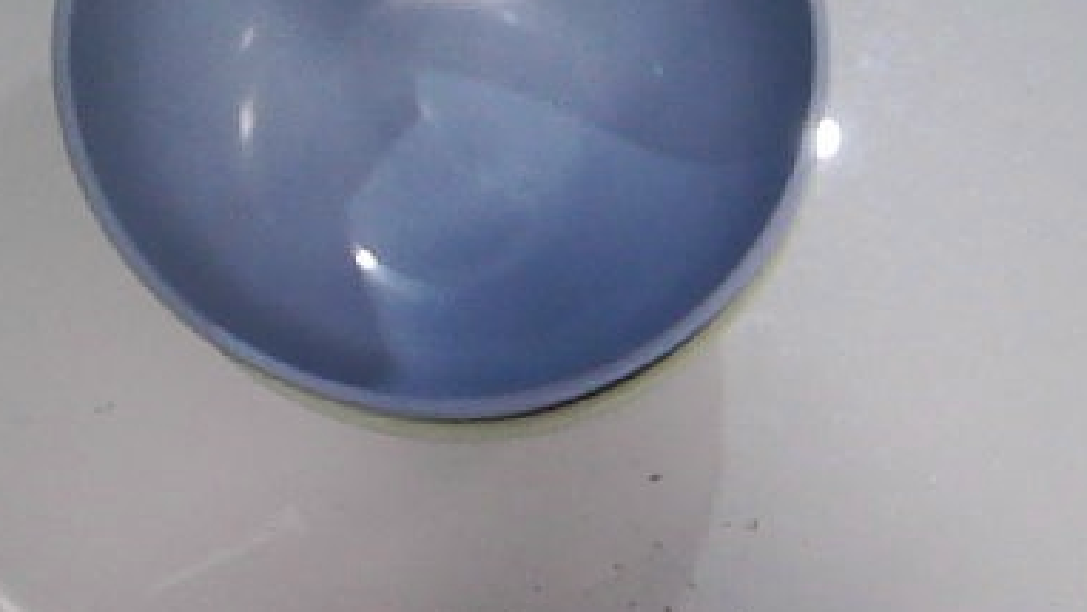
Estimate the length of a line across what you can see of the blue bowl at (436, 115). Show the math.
Real span ≈ 13.5 cm
Opposite edges: (61, 113), (809, 113)
Apparent span = 809 - 61 = 748 px
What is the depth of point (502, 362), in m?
0.29
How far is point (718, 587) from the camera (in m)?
0.30
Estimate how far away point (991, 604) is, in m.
0.30
